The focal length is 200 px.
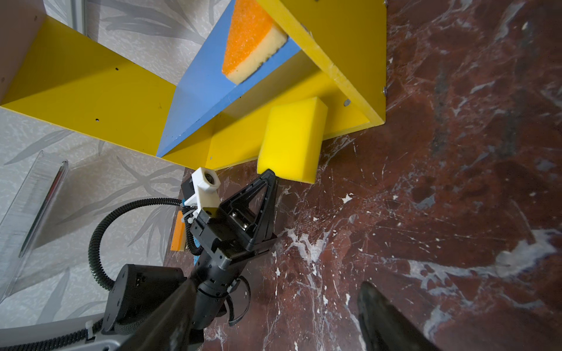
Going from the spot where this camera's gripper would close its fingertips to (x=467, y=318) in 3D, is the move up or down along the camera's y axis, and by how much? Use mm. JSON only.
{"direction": "down", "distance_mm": 45}

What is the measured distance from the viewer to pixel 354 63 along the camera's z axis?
0.183 metres

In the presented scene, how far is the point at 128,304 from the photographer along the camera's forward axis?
0.616ft

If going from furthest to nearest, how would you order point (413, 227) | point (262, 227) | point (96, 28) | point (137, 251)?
point (137, 251) → point (96, 28) → point (262, 227) → point (413, 227)

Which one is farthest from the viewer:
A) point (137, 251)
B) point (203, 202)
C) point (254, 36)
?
point (137, 251)

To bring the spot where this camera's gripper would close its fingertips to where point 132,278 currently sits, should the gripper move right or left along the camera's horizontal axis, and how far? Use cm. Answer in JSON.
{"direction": "left", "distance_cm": 14.1}

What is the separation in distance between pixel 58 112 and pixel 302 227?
20.86 inches

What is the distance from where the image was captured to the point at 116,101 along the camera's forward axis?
46.7 cm

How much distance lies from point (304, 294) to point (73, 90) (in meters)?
0.584

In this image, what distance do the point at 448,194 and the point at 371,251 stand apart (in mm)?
82

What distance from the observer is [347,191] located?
238mm

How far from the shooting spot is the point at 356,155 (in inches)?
9.53

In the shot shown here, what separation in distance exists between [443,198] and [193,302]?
20.2 centimetres

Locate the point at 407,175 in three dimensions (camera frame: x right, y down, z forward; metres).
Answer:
(0.132, -0.001, 0.194)

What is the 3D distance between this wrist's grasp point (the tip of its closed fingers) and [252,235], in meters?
0.132

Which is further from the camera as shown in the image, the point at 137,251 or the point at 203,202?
the point at 137,251

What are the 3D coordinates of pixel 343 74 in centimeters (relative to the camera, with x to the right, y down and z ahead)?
(5.9, -8.1, 16.7)

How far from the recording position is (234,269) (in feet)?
0.762

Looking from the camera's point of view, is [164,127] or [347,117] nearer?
[347,117]

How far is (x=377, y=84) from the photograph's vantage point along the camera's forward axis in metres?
0.218

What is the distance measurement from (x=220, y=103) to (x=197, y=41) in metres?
0.452

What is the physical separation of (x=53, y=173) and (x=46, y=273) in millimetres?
273

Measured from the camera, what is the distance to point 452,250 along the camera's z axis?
0.515 ft

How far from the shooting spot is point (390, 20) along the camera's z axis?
254 mm

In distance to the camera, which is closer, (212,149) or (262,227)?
(262,227)

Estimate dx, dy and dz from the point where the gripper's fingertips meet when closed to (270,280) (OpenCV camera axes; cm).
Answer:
(-0.5, 9.4, 20.1)

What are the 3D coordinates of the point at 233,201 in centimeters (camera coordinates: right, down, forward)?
(-4.9, 2.8, 24.4)
